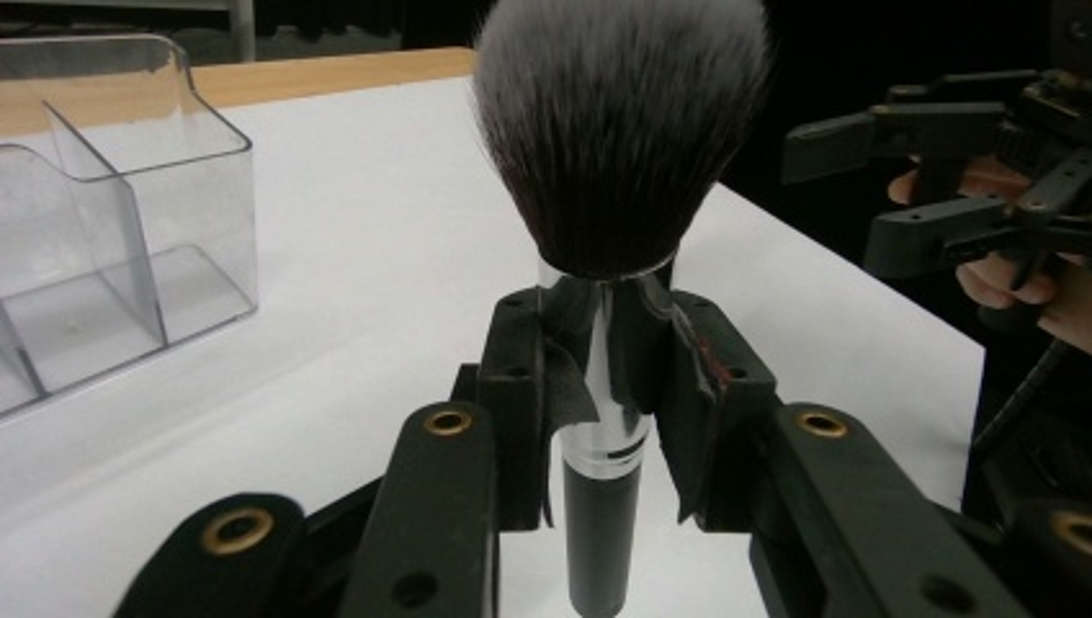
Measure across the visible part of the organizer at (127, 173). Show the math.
True size ≈ 12.2 cm
Opposite edges: (128, 37), (128, 361)
Apparent size = 361 − 37 = 324 px
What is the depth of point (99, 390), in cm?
21.0
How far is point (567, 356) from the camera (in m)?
0.089
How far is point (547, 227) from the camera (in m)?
0.079
